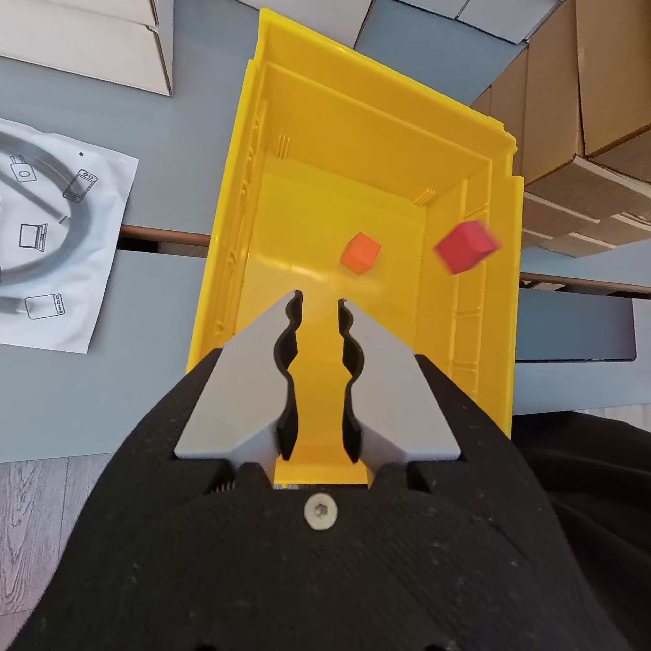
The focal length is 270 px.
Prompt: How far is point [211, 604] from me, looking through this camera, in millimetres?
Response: 40 millimetres or so.

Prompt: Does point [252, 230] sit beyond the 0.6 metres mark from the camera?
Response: no

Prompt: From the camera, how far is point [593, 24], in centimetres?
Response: It's roughly 19.9 centimetres from the lens.

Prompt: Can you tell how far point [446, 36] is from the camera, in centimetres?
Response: Approximately 34.2 centimetres.

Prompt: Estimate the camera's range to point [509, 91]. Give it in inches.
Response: The depth is 10.7 inches.

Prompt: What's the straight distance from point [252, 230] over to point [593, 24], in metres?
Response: 0.298 metres

